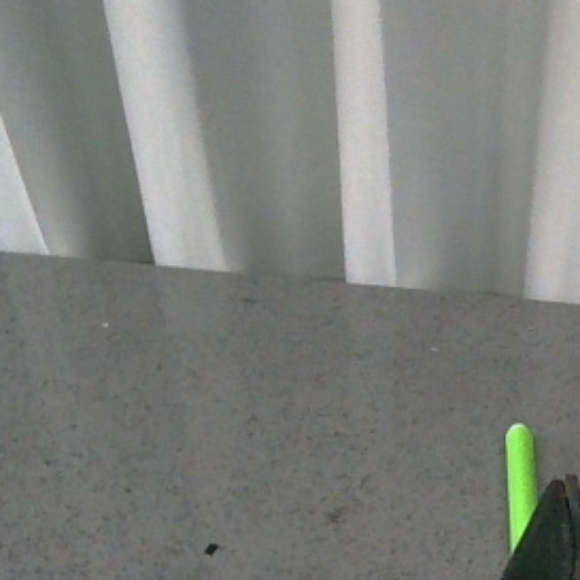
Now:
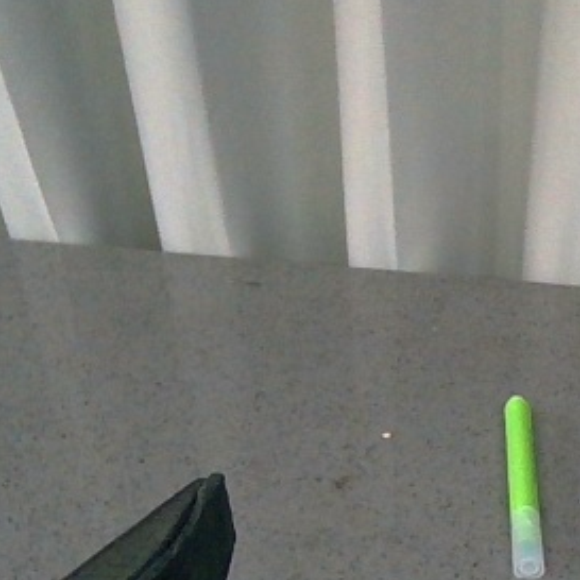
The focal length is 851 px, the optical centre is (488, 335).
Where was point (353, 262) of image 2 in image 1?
[351, 278]
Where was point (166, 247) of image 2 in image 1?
[159, 260]
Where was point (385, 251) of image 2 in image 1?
[384, 267]
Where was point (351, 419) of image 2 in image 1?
[347, 446]
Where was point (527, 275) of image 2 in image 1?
[530, 292]
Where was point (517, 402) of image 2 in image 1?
[518, 430]
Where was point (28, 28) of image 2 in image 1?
[18, 36]
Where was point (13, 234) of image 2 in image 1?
[2, 246]
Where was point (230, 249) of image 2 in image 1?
[224, 263]
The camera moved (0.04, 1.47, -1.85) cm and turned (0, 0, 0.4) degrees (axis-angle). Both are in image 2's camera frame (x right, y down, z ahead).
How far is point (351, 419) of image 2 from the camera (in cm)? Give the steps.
In image 1: (347, 446)
Lens distortion: small
With the camera's turn undone = (347, 446) rotated by (0, 0, -0.4) degrees = (348, 447)
Shift in y = 447 − 419 = 28 px
Pixels from centre = 447 − 335 = 112 px
Depth = (focal length × move down − pixels from centre × move ahead) / shift = (851 × 1.47 − 112 × (-1.85)) / 28 = (1250.97 − (-207.2)) / 28 = 1458.17 / 28 = 52.1 cm
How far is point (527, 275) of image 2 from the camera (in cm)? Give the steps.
In image 1: (530, 292)
Lens distortion: small
With the camera's turn undone = (530, 292) rotated by (0, 0, -0.4) degrees = (530, 292)
Shift in y = 292 − 275 = 17 px
Pixels from centre = 292 − 335 = -43 px
Depth = (focal length × move down − pixels from centre × move ahead) / shift = (851 × 1.47 − (-43) × (-1.85)) / 17 = (1250.97 − 79.55) / 17 = 1171.42 / 17 = 68.9 cm
